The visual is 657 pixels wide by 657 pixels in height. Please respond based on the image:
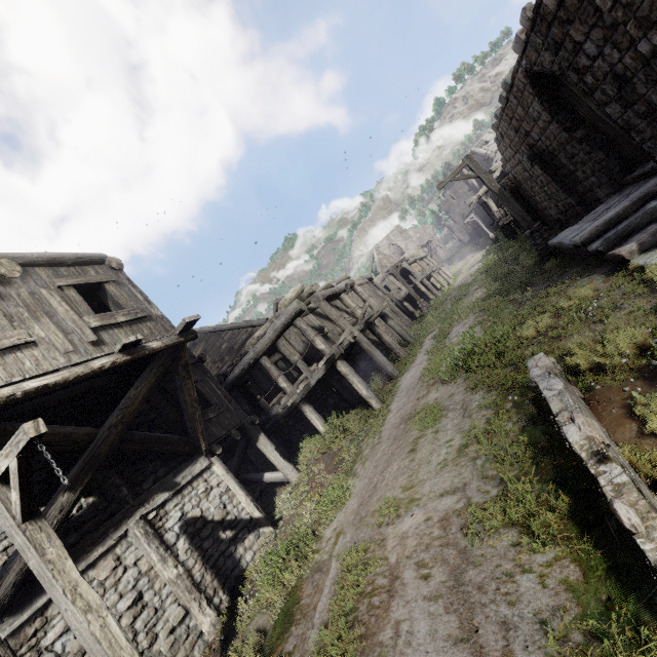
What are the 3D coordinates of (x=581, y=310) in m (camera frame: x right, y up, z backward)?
(5.09, 0.36, -6.61)

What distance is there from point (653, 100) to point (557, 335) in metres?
5.14

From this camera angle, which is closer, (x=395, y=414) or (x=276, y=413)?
(x=395, y=414)

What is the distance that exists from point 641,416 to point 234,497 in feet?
28.9

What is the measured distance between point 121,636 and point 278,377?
29.2 ft

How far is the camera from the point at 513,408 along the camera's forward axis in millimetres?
5254

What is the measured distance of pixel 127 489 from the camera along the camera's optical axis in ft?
24.1

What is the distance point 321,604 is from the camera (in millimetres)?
4672

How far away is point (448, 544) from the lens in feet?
12.8

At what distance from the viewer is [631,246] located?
20.9 ft

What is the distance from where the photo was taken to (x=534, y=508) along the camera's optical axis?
11.2ft

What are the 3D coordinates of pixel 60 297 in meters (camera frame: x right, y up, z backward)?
(-5.72, 0.67, -7.00)

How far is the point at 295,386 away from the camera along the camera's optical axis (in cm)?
1277

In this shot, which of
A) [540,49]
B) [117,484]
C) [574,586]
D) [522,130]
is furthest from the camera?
[522,130]

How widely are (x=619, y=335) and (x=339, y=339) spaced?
8754 mm

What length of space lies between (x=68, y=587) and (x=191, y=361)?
294 inches

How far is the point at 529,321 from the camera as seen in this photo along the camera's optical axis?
296 inches

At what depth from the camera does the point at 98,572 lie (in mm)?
6176

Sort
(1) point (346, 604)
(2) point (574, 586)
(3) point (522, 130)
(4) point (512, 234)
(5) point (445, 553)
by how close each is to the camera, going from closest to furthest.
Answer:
(2) point (574, 586) < (5) point (445, 553) < (1) point (346, 604) < (3) point (522, 130) < (4) point (512, 234)

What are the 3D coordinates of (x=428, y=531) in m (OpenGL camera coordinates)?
(1.32, -2.66, -4.32)

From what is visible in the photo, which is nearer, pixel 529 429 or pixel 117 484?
pixel 529 429

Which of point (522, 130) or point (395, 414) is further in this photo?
point (522, 130)

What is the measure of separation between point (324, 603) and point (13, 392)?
18.9 ft
